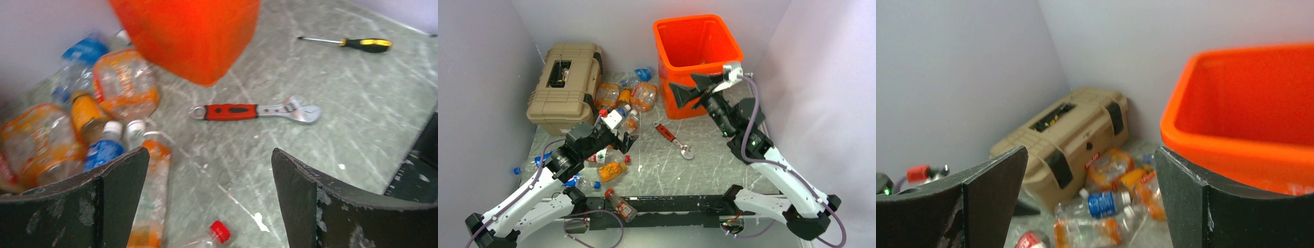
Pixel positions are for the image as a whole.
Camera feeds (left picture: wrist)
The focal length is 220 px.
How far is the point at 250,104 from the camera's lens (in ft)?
1.480

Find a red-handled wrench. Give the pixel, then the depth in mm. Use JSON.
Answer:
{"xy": [253, 111], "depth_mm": 442}

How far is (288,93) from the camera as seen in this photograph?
476mm

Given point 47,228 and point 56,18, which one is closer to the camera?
point 47,228

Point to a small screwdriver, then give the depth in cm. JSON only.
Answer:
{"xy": [356, 43], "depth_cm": 50.9}

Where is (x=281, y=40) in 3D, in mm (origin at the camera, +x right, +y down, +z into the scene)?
(156, -209, 551)

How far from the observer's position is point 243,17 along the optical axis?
17.93 inches

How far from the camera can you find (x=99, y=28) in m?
0.567

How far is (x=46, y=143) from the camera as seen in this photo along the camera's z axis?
378 mm

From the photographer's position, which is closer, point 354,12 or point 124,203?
point 124,203

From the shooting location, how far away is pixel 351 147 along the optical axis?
410 millimetres

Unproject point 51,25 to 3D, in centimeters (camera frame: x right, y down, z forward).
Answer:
(-37.1, -22.2, 49.0)

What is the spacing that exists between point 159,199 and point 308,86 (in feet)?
1.227

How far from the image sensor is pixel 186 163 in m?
0.416

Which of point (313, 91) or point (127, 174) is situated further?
point (313, 91)

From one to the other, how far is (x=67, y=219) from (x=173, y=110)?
41.0 centimetres

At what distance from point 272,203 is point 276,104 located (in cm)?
19.1

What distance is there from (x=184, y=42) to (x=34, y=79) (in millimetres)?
402

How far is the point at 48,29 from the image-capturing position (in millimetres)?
491
